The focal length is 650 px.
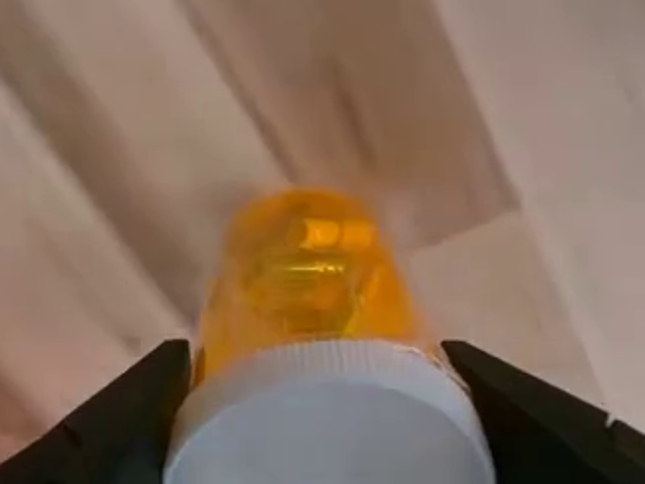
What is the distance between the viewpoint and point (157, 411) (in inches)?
3.07

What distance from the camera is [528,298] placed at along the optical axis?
16.4cm

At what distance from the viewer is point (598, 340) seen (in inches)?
6.69

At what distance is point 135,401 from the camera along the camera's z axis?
79 mm

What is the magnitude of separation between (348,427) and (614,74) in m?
0.102

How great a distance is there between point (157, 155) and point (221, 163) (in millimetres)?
15

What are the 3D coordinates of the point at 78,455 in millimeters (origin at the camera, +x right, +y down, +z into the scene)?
(-26, 22, 65)

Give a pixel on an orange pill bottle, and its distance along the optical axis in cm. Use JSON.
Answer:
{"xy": [310, 294], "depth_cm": 9.3}

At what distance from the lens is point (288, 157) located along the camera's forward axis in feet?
0.478

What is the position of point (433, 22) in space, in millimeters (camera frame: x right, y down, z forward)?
(22, -44, 133)

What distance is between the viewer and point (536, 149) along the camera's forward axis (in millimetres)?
146

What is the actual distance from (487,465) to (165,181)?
0.098 meters

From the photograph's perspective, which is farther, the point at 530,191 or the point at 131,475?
the point at 530,191

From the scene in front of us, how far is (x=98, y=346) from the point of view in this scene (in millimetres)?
170

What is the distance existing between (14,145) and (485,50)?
106mm

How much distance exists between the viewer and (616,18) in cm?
13.4

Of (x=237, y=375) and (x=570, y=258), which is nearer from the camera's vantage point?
(x=237, y=375)

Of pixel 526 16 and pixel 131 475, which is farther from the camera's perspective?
pixel 526 16
